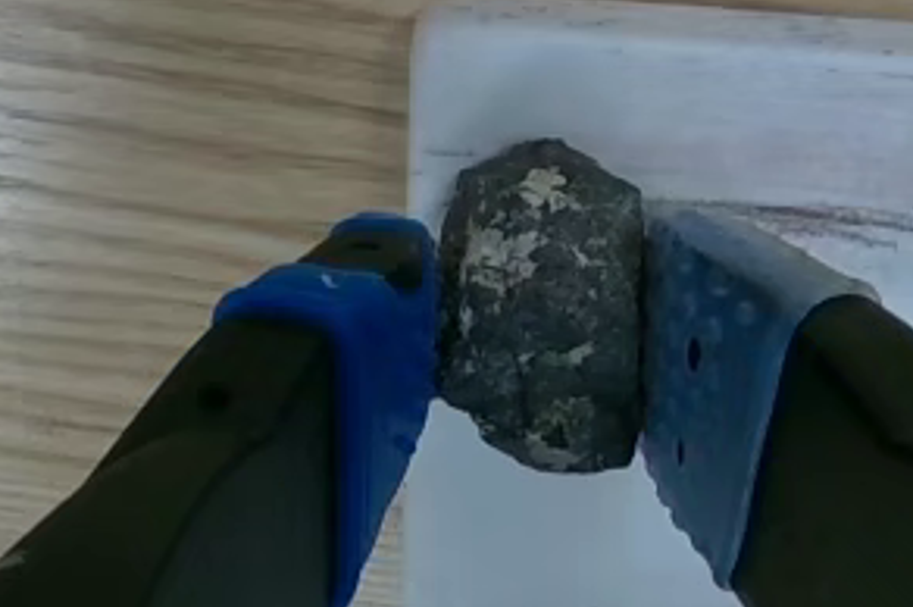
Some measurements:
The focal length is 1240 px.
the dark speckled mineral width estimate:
2.1 centimeters
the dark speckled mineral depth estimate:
12.8 centimeters
